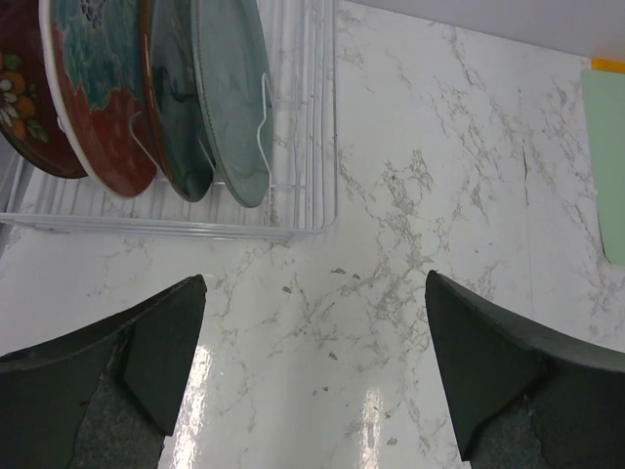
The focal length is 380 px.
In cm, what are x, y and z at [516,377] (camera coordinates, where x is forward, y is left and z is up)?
(8.0, -4.2, -3.0)

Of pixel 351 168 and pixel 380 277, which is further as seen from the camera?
pixel 351 168

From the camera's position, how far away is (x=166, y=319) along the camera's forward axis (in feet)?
0.368

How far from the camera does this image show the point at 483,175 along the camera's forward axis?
49.7 cm

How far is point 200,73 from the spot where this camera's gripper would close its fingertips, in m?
0.173

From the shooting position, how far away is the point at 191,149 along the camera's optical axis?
339mm

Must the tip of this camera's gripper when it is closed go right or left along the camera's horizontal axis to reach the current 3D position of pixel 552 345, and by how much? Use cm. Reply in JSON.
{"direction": "right", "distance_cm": 5.0}

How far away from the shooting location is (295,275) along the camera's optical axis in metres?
0.422

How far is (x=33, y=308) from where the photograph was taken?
0.372 meters

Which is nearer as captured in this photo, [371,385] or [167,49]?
[167,49]

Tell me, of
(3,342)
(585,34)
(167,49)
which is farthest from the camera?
(585,34)

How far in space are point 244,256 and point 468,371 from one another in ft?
1.103

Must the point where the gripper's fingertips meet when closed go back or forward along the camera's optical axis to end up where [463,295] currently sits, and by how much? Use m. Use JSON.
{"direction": "back", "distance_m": 0.034}

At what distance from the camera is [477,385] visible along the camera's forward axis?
0.328 feet

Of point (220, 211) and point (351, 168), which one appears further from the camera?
point (351, 168)

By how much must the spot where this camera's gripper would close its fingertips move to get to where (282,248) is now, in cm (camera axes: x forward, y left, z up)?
(27.9, 3.8, 0.4)

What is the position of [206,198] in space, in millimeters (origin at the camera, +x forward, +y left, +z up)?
(431, 126, 41)

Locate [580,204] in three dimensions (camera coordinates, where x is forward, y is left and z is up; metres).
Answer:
(0.509, -0.353, 0.042)

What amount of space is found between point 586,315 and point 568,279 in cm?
4.6

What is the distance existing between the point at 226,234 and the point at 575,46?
59.1 cm

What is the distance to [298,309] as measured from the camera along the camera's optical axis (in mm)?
412

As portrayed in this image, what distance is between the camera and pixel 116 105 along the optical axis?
34.5cm

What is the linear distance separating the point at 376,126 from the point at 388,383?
12.22 inches

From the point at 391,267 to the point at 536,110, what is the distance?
330 mm

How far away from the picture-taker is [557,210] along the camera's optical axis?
1.642ft

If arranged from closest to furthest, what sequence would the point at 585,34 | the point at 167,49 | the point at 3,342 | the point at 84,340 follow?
the point at 84,340 < the point at 167,49 < the point at 3,342 < the point at 585,34

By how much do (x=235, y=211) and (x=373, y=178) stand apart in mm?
171
